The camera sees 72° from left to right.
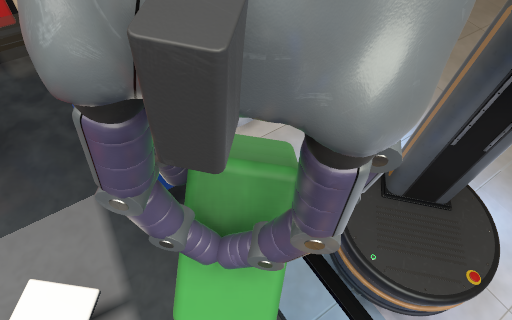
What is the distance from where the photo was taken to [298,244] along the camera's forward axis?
5.87 inches

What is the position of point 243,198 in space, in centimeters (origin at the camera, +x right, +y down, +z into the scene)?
(-0.7, 2.3, 20.7)

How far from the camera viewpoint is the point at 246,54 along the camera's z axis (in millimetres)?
64

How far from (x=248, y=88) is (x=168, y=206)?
107mm

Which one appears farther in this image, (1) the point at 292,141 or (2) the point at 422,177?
(1) the point at 292,141

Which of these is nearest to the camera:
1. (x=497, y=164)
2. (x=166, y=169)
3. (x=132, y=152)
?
(x=132, y=152)

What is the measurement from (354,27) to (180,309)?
21.1cm

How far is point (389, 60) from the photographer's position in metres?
0.073

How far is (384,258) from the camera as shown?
115.5cm

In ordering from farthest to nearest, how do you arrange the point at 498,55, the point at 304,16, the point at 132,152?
the point at 498,55
the point at 132,152
the point at 304,16

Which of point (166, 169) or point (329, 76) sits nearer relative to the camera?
point (329, 76)

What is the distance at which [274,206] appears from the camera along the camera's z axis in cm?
20.7

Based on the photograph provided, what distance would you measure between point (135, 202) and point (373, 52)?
110mm

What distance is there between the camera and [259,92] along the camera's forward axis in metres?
0.072

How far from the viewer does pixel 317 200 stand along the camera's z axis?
0.384 feet

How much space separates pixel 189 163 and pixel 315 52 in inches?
1.29

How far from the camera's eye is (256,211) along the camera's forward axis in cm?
20.9

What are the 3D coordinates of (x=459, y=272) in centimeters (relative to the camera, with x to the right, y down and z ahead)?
(66.9, 37.0, 115.0)

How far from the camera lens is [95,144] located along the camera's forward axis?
0.371 feet

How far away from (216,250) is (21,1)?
14.5 centimetres

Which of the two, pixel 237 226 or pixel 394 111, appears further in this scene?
pixel 237 226

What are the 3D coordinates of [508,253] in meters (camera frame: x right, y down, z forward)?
(1.078, 0.399, 1.493)

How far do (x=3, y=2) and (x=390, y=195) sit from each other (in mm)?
1558
